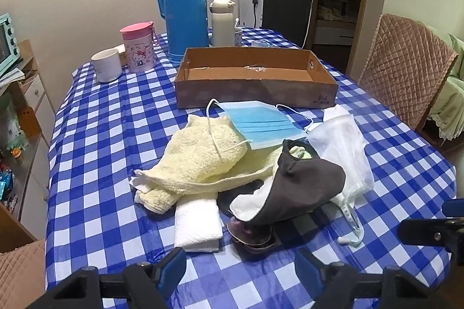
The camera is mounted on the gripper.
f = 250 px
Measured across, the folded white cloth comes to 61 millimetres.
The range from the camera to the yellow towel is 335 millimetres.
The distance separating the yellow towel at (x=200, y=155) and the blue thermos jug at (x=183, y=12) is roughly 506 millimetres.
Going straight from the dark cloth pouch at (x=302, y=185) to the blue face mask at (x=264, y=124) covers 154 millimetres.
